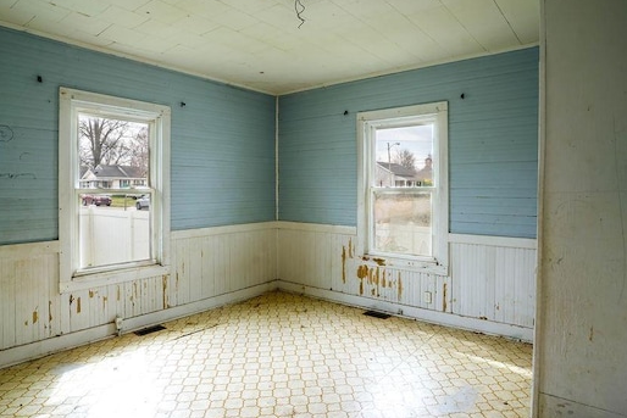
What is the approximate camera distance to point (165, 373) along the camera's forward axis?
3093 mm

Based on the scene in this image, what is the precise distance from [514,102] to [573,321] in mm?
2383

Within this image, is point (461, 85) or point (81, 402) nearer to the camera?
point (81, 402)

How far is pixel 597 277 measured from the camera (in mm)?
2136

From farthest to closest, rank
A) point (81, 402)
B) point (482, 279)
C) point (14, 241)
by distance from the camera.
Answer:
1. point (482, 279)
2. point (14, 241)
3. point (81, 402)

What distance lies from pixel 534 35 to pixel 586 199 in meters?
2.07

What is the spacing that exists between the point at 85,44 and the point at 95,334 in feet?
8.93

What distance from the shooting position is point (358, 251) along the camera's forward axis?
489 cm

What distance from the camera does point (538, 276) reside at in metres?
2.28

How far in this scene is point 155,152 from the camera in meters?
4.22

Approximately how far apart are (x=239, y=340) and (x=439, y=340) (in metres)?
1.93

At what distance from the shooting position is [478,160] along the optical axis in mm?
4062

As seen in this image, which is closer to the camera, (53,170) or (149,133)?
(53,170)

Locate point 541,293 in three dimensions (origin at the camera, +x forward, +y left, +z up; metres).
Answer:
(2.27, -1.29, -0.48)

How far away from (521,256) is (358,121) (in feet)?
7.63

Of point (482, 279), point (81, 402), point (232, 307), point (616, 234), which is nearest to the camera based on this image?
point (616, 234)

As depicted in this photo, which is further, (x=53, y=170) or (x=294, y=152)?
(x=294, y=152)

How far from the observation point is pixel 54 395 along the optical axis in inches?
108

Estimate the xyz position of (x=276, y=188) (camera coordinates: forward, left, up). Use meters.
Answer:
(5.63, 0.54, 0.30)

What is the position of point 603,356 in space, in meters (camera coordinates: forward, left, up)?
(2.13, -1.53, -0.78)

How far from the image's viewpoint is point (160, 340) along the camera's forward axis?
3775 millimetres

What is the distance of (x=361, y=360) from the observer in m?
3.39

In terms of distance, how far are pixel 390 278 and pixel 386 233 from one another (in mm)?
536
